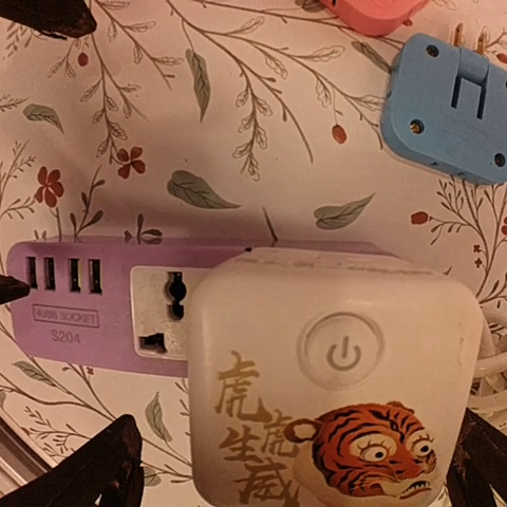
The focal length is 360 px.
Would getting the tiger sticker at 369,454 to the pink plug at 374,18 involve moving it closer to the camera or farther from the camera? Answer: farther
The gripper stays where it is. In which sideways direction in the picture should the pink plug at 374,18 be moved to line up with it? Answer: left
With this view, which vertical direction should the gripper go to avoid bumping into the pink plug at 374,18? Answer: down
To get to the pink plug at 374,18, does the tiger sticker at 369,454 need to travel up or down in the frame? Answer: up
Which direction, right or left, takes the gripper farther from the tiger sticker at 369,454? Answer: left
